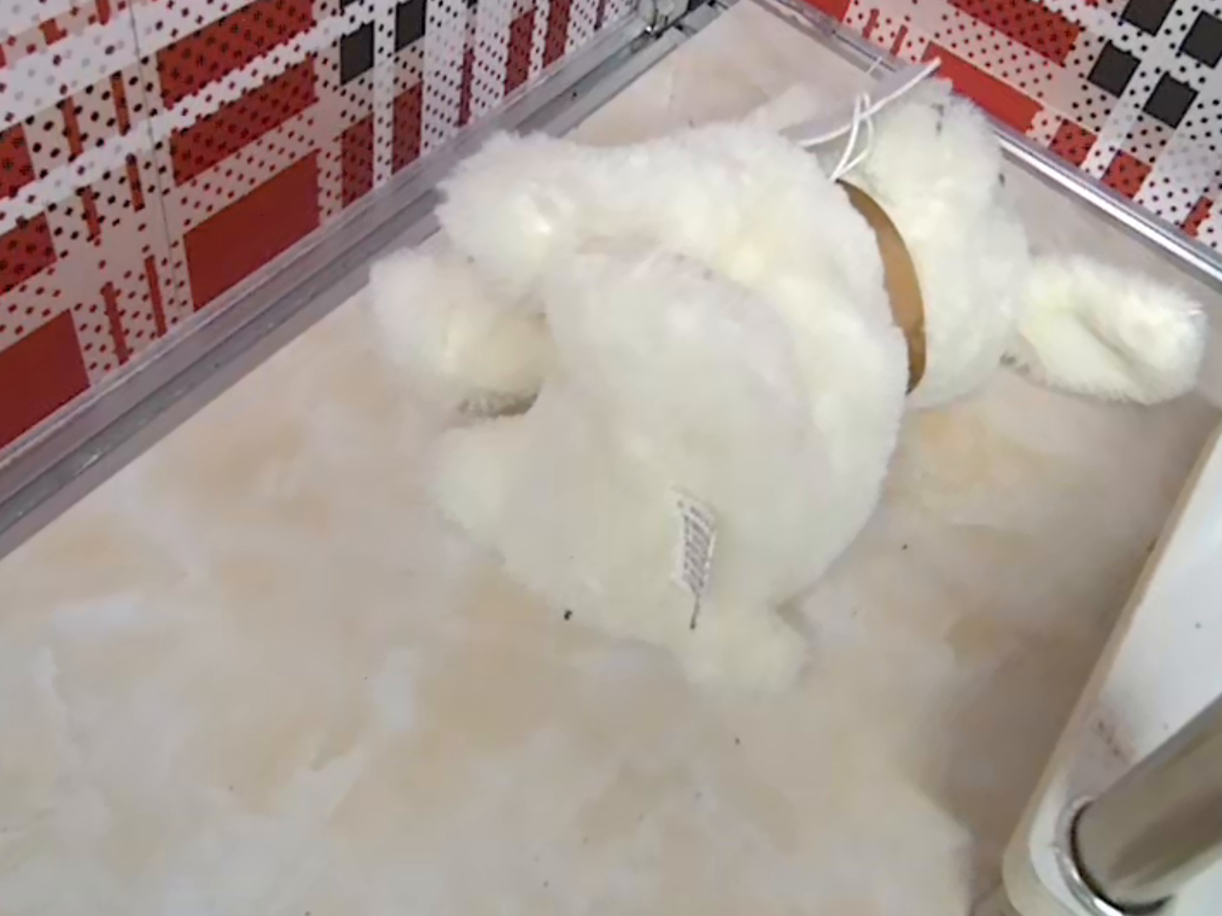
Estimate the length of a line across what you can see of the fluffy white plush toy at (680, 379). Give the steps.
True span ≈ 21.0 cm
Edges: (471, 533), (998, 146)
Span in pixels = √((998 - 471)² + (533 - 146)²) = 654 px
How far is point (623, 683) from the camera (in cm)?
36.1
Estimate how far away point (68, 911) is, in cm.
29.2
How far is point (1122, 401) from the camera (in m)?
0.434
